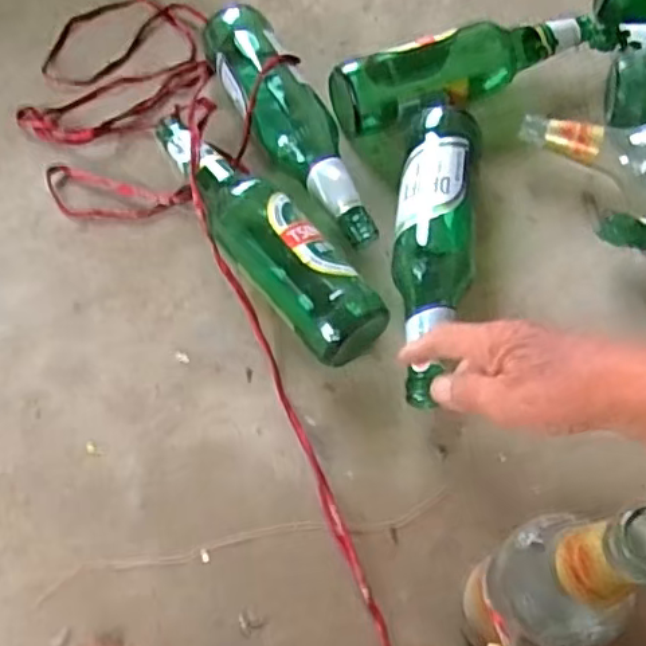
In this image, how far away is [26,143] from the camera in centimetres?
71.2

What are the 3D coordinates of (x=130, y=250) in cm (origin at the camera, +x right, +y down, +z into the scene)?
(-16.7, -6.3, 65.8)

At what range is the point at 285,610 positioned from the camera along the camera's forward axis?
52.8 centimetres

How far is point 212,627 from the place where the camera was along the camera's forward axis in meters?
0.521

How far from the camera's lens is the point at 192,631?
52.0 centimetres

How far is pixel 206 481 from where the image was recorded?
22.36 inches

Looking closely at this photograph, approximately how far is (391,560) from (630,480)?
7.46 inches

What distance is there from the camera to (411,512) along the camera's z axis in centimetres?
56.0

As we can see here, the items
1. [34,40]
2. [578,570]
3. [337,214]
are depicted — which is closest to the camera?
[578,570]

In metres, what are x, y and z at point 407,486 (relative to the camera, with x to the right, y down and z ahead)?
(0.064, 0.123, 0.568)

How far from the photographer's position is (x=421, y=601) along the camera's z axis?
1.736 feet

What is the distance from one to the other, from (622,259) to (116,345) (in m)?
0.438

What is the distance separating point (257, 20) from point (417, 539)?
496 millimetres

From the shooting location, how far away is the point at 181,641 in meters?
0.518

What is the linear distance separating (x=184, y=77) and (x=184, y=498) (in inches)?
16.58

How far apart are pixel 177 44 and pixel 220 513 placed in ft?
1.564

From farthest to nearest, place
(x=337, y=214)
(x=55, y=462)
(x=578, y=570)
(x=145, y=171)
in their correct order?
(x=145, y=171) > (x=337, y=214) > (x=55, y=462) > (x=578, y=570)

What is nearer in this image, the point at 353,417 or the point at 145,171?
the point at 353,417

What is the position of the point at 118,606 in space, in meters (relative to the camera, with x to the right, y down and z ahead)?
(-0.142, 0.197, 0.528)

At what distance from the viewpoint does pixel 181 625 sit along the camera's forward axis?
52.2 centimetres

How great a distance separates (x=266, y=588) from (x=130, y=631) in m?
0.096

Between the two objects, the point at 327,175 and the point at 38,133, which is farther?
the point at 38,133

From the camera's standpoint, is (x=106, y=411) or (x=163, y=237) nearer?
(x=106, y=411)
